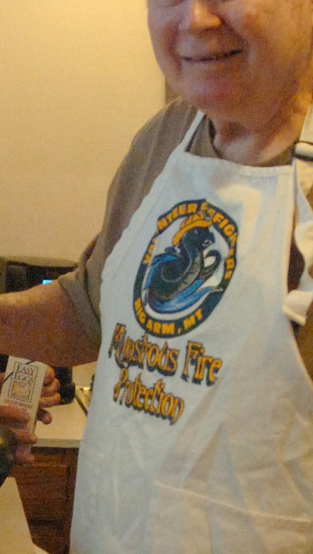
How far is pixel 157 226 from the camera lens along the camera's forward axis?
107cm

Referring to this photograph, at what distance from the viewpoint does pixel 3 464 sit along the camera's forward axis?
4.21 ft

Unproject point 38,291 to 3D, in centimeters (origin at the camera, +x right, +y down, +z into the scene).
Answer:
(-15, 2, 128)

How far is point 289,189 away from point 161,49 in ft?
0.63

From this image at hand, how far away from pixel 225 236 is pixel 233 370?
0.14 metres

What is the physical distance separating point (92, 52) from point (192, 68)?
2.11 metres

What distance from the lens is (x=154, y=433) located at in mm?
945

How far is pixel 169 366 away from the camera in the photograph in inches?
37.6

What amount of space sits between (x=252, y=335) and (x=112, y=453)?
0.67 ft

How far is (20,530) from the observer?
1324 mm

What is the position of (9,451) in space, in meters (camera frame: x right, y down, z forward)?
(-0.20, 0.24, 1.34)

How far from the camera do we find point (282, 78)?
3.18ft

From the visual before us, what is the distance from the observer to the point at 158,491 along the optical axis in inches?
36.3

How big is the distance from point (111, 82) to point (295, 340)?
2242mm

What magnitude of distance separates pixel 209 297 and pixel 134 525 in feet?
0.77

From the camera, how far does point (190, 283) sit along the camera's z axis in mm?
977

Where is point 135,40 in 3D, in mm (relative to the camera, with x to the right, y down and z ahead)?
(-66, -701, 3033)

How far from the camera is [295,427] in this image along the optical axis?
893 mm
